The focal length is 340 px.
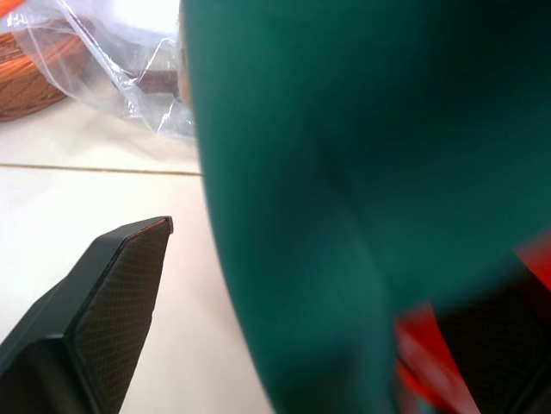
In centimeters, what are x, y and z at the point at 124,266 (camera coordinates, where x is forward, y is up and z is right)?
(7.0, -1.2, -3.0)

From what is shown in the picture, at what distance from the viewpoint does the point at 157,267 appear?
3.52 inches

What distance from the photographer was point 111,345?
65mm

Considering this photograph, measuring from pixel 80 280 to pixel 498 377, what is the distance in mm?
82

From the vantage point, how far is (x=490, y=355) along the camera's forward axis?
0.067m

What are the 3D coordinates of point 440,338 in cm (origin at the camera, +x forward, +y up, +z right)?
(8.7, -3.4, 4.4)

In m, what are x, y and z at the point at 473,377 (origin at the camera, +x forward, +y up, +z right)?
(0.070, -0.036, 0.042)

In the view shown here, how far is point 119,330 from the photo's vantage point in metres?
0.067

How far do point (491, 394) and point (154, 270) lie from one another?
3.08 inches

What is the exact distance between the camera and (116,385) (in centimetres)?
6.6

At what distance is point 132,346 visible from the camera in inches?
2.87

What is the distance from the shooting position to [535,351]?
6.3 cm

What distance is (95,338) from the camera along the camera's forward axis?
0.198 ft

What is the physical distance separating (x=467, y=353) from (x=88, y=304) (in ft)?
0.255

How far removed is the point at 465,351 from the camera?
7.4cm
